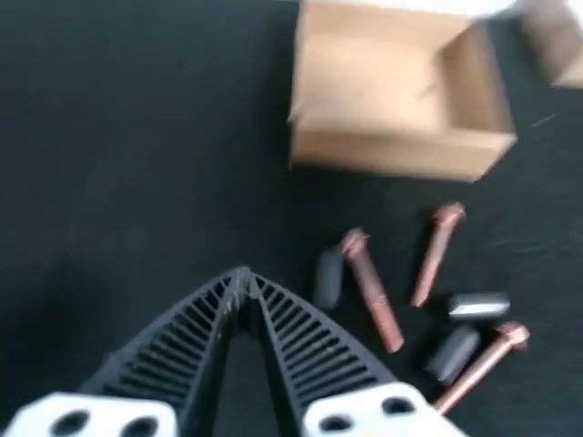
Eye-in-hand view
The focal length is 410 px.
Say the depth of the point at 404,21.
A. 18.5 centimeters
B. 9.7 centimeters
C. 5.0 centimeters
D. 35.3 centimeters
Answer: D. 35.3 centimeters
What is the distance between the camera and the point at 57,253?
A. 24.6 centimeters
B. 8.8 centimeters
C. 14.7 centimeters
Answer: A. 24.6 centimeters
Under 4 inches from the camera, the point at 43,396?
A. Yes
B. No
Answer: B. No
